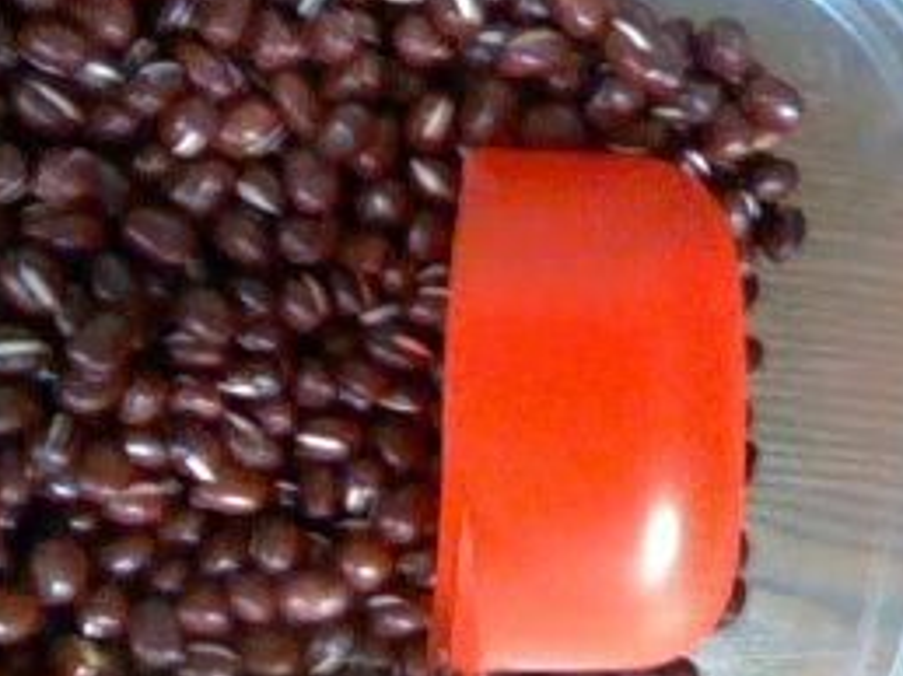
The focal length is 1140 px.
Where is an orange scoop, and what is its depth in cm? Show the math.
Pixel: (593, 366)
Edges: (583, 665), (607, 155)
Size in pixels = √((607 - 583)² + (665 - 155)²) = 511 px
Actual size ≈ 5.1 cm
Distance from the camera = focal length × actual size / size in pixels = 1140 × 5.1 / 511 = 11.4 cm
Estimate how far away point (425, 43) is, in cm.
12.0
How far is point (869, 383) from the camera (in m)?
0.20
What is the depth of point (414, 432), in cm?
12.2
